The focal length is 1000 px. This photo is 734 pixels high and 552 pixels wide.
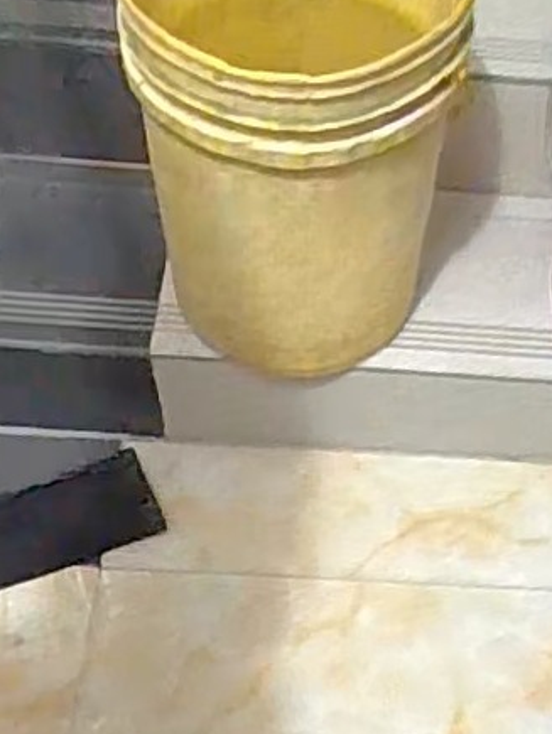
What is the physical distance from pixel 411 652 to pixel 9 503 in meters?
0.47

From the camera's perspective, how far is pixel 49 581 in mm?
1065

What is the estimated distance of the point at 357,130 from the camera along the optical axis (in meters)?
0.80

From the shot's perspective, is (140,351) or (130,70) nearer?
(130,70)

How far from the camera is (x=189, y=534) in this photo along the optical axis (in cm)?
110.5

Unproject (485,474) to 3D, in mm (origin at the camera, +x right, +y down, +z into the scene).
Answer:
(244, 126, 1143)

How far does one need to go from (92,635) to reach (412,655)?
0.34m

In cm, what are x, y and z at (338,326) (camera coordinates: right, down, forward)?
(6.1, -3.7, 97.2)

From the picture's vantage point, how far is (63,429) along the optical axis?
3.905ft

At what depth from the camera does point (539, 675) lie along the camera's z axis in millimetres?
994

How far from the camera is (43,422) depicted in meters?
1.19

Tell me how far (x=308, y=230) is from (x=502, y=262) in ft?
1.21

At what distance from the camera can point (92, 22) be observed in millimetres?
1126

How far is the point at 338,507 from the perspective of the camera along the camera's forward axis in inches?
44.34

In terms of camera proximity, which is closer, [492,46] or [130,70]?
[130,70]

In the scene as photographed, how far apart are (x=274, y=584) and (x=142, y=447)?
23.1cm

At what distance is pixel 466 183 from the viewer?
1.23 meters

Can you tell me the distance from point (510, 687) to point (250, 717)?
272mm

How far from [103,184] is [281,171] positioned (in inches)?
18.57

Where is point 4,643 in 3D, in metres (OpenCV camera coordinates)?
(-0.276, 0.282, 1.008)
